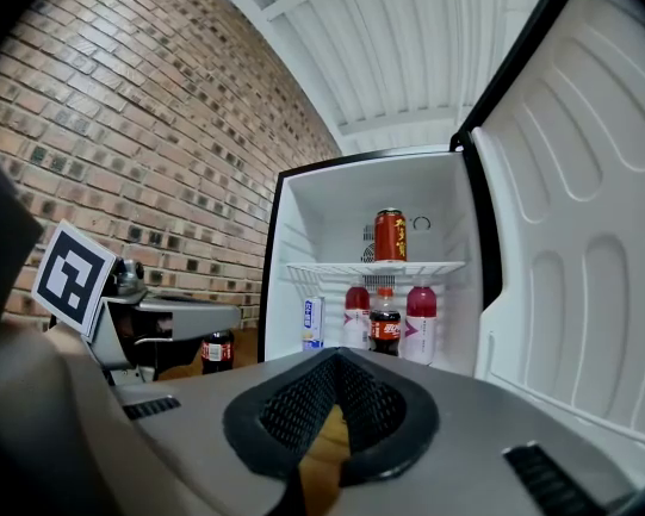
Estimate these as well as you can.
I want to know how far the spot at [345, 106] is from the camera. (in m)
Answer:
1.565 metres
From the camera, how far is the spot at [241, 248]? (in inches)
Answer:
30.9 inches
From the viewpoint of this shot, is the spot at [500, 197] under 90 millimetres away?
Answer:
nope
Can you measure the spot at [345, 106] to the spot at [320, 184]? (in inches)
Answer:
72.6 inches
